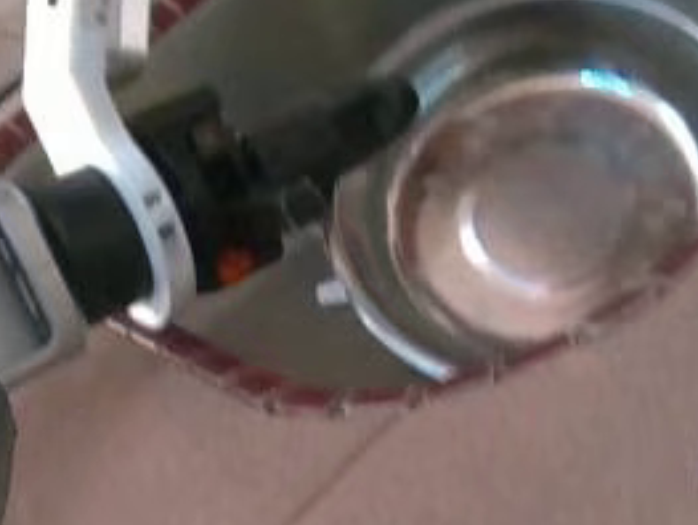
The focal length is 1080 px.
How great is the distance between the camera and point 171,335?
0.324m

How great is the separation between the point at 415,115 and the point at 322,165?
2.02 inches

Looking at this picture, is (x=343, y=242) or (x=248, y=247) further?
(x=343, y=242)

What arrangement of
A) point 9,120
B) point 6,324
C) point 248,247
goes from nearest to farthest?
point 6,324 < point 248,247 < point 9,120

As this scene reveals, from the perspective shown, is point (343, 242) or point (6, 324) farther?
point (343, 242)

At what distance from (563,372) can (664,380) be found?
23 millimetres

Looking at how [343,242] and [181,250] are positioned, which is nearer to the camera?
[181,250]

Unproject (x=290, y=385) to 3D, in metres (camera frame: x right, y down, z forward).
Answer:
(-0.016, 0.032, 0.279)

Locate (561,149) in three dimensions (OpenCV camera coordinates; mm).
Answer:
(69, -37, 362)

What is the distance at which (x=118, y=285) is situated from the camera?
0.300m

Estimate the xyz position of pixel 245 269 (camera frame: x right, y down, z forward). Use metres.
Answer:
(-0.032, 0.002, 0.321)

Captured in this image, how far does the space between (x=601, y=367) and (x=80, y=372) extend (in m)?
0.170

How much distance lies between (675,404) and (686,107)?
0.494 ft

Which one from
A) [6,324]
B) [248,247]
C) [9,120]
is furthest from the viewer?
[9,120]

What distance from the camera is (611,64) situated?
0.362 metres

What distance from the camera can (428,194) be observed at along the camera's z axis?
1.230 ft

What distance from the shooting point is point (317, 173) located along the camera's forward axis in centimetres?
33.4

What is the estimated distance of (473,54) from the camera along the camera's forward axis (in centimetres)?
38.7

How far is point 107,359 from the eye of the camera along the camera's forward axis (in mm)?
328

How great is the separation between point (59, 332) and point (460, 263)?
5.14 inches

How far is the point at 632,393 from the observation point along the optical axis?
0.731 ft

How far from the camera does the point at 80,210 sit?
0.966 feet

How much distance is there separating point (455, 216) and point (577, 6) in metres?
0.080
